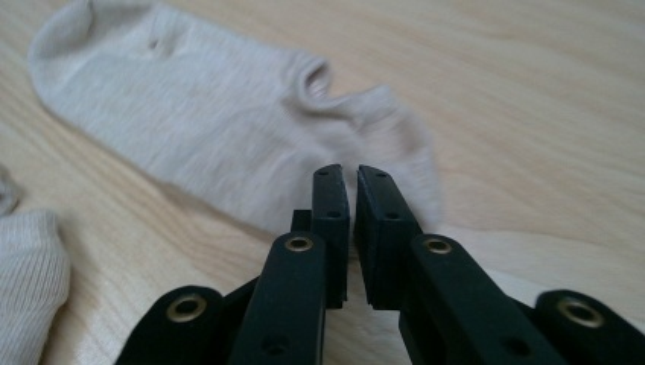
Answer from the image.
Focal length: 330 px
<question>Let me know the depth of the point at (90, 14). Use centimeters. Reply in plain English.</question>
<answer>From where the picture was taken, the point at (90, 14) is about 14.9 cm away.</answer>
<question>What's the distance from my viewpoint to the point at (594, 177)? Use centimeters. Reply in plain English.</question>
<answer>The estimated depth of the point at (594, 177) from the camera is 13.3 cm.</answer>
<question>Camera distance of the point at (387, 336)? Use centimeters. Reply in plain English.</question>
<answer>From the viewpoint of this photo, the point at (387, 336) is 10.1 cm away.</answer>
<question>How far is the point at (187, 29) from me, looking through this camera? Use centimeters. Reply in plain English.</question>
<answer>The image puts the point at (187, 29) at a depth of 15.7 cm.</answer>
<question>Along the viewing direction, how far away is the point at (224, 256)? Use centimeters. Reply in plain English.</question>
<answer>The point at (224, 256) appears at a camera distance of 11.0 cm.</answer>
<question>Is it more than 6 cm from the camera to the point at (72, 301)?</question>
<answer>yep</answer>
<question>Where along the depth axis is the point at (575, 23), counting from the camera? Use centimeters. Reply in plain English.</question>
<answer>From where the picture was taken, the point at (575, 23) is about 18.1 cm away.</answer>
